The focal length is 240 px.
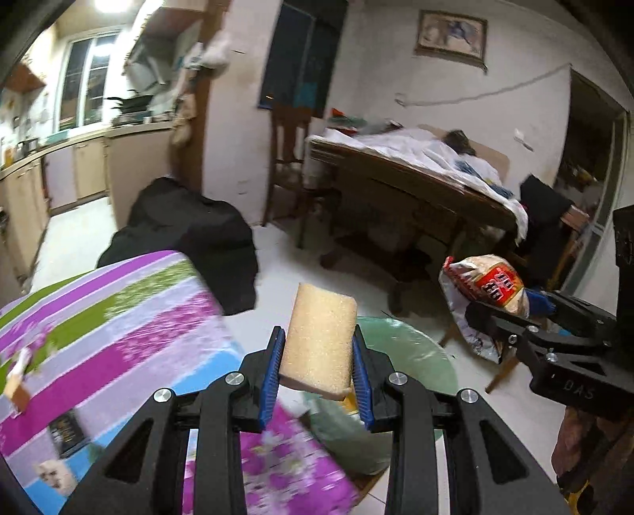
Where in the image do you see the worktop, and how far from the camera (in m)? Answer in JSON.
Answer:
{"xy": [119, 348], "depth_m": 0.254}

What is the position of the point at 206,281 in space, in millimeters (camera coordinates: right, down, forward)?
(-500, 51, 1027)

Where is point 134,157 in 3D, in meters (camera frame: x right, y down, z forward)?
(-1.128, -0.702, 1.074)

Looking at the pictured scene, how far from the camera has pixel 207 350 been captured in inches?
11.92

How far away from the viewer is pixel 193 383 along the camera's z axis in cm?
25.5

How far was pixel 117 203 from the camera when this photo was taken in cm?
112.9

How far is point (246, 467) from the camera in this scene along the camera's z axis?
18.7 centimetres

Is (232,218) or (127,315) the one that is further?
(232,218)

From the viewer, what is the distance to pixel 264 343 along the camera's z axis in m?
0.951

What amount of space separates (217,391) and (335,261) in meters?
1.417

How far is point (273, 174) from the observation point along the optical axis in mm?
1627

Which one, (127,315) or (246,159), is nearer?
(127,315)

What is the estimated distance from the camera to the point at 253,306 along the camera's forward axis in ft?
3.606

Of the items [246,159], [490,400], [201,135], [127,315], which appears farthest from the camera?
[246,159]

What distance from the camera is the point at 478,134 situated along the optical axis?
125.0 centimetres

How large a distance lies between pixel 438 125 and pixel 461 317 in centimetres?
190.4

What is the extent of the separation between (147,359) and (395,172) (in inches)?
31.26

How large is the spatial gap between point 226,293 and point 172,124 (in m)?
1.063

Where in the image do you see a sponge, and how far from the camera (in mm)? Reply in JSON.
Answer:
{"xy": [319, 336], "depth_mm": 104}
